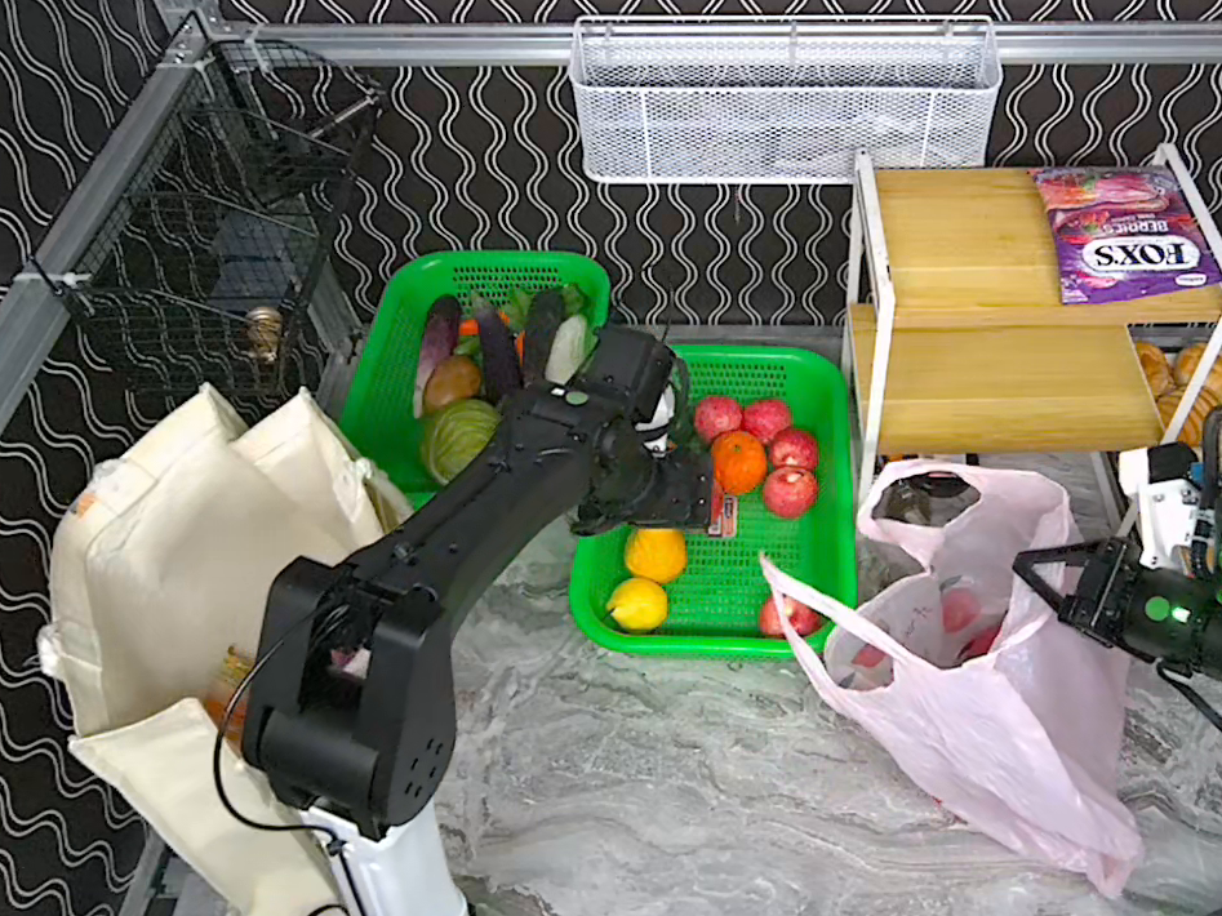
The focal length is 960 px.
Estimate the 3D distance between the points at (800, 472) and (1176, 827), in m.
0.48
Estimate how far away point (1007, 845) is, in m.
0.80
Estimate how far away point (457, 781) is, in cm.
88.1
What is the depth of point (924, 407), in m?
0.94
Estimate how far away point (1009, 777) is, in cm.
71.0
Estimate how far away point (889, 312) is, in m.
0.77
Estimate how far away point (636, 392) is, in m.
0.75
